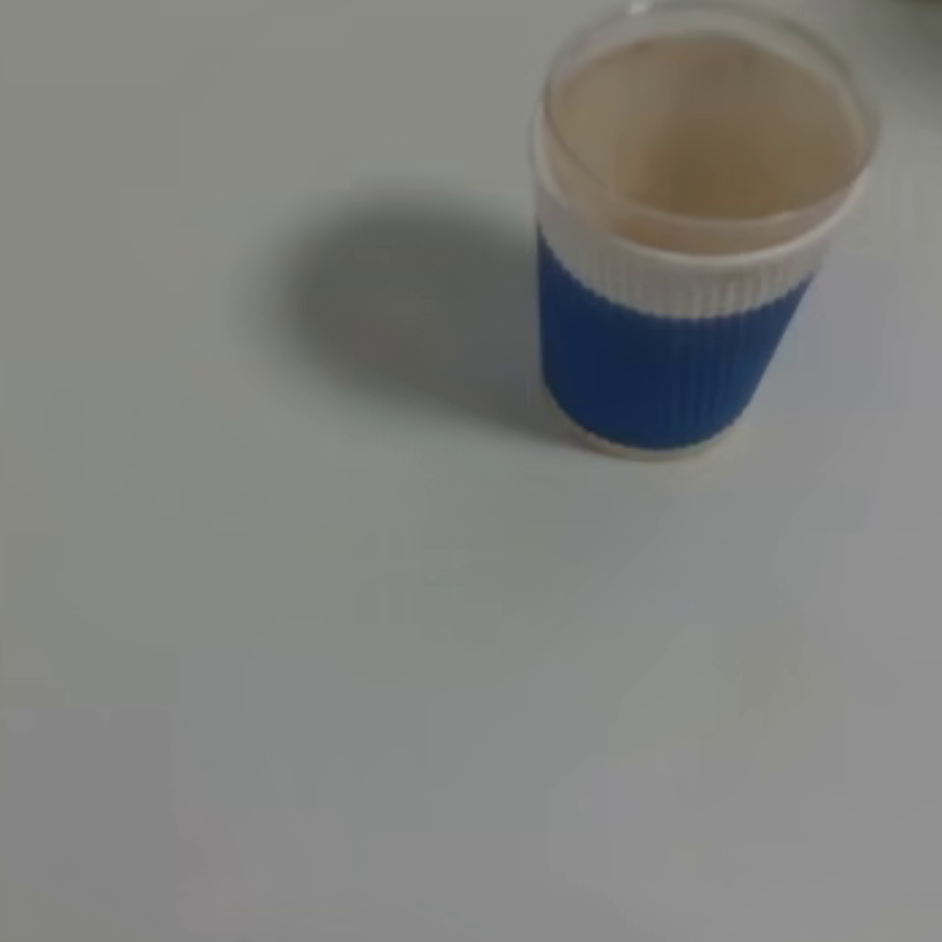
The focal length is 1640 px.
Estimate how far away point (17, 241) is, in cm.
29.2
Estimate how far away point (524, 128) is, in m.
0.306
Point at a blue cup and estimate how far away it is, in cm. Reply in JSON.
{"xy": [678, 106], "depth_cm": 23.0}
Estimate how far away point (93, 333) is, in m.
0.281
